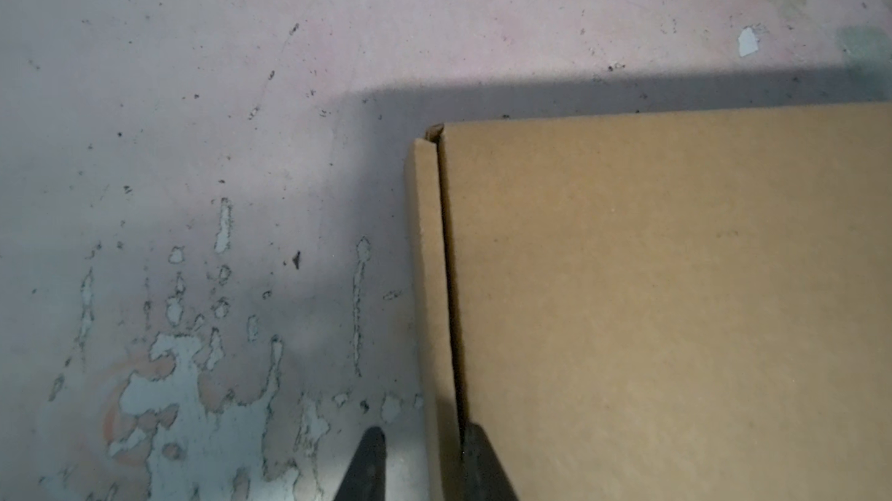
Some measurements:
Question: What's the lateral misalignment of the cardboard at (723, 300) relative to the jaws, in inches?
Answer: right: 3.4 in

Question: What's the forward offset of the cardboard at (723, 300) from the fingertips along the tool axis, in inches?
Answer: ~1.1 in

